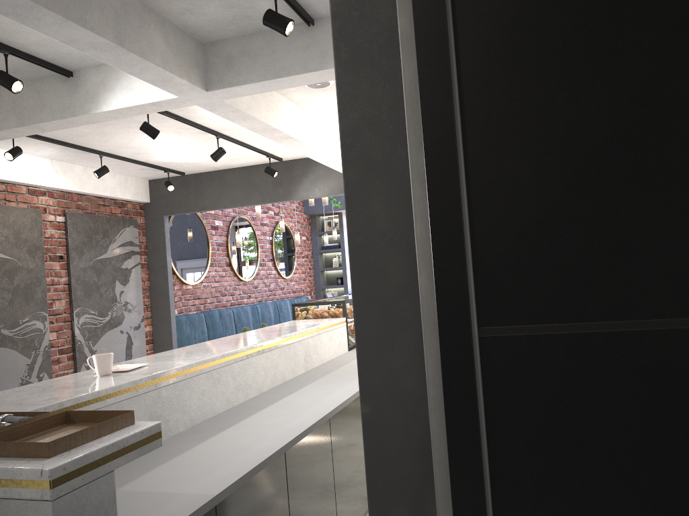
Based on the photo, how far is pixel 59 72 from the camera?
3.87 meters

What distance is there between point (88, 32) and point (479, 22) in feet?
7.52

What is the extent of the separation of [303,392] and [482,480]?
2624 millimetres

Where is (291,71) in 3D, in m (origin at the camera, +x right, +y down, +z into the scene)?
(-0.31, -1.12, 3.48)

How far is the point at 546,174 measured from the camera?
3.12ft

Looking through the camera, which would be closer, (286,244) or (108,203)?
(108,203)

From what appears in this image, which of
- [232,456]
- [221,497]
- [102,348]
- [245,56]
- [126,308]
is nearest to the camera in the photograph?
[221,497]

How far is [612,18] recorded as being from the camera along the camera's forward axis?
921mm

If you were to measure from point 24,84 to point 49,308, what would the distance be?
2.99 m

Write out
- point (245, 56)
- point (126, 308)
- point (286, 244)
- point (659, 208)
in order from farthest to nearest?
point (286, 244), point (126, 308), point (245, 56), point (659, 208)

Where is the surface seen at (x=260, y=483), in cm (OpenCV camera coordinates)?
(-33, 88, 238)

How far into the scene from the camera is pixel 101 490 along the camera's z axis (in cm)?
141

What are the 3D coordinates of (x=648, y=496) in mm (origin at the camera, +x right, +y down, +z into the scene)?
(463, 354, 908)

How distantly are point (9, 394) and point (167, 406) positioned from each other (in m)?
0.63

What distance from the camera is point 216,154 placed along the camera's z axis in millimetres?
5739

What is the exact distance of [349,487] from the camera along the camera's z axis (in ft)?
11.2

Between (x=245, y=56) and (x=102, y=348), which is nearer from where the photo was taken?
(x=245, y=56)

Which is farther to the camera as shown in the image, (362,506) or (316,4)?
(362,506)

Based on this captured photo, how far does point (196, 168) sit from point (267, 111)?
3.26 metres

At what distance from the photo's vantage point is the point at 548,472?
3.12ft

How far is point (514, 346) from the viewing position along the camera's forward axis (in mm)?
968

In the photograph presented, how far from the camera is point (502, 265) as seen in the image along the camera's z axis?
97 cm

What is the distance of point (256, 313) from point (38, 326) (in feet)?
15.6
